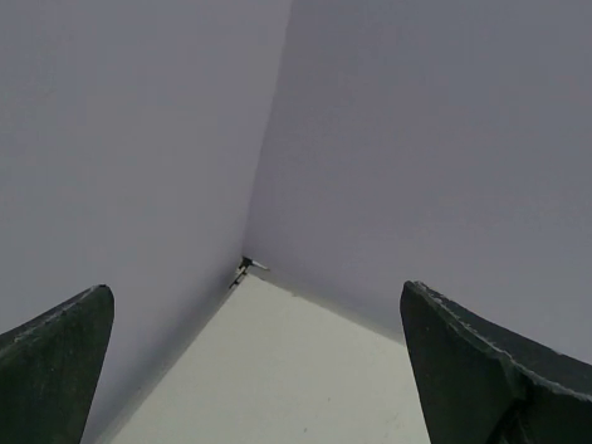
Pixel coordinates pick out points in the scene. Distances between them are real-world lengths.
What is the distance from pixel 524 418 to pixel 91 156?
39.1 centimetres

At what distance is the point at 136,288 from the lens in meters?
0.57

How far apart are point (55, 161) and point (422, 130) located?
0.46 metres

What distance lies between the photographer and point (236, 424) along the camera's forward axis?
638mm

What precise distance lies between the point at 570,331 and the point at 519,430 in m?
0.74

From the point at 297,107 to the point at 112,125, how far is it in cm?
35.3

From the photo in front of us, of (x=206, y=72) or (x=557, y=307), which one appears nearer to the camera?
(x=206, y=72)

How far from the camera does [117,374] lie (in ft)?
2.02

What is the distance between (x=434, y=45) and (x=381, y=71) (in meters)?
0.07

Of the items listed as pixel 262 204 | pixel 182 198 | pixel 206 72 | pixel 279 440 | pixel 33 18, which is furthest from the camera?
pixel 262 204

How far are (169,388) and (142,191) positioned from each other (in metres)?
0.30

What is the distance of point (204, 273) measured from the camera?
76.3 cm

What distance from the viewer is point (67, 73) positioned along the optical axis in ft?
1.11

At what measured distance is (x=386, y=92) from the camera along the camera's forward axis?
65.1cm

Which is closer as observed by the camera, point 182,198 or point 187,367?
point 182,198

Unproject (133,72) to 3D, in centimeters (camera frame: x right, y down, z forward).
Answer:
(-13.6, -12.5, 40.3)

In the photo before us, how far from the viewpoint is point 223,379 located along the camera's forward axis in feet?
2.26

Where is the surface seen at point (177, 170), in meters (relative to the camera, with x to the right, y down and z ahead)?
(-0.134, -0.058, 0.550)

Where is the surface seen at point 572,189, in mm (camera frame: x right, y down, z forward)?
(348, -41, 618)

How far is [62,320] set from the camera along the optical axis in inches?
4.47

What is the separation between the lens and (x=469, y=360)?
0.10 m

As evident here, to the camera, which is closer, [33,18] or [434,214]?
[33,18]

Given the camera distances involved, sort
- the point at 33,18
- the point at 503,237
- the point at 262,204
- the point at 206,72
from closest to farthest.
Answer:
the point at 33,18 < the point at 206,72 < the point at 503,237 < the point at 262,204
